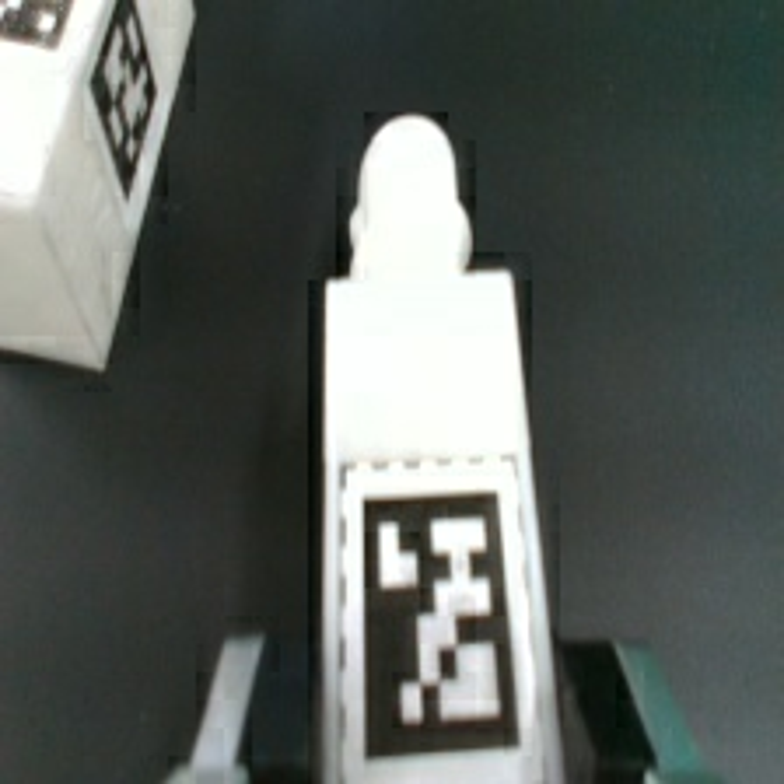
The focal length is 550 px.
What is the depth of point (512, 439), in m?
0.084
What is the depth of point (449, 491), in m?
0.081
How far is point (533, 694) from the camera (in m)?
0.073
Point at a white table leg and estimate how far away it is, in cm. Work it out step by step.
Position in the image: (428, 456)
Edge pixels: (323, 451), (530, 451)
Size in pixels = 530 - 323 = 207 px
Real size: about 3.1 cm
Distance = focal length * real size / size in pixels = 550 * 3.1 / 207 = 8.2 cm
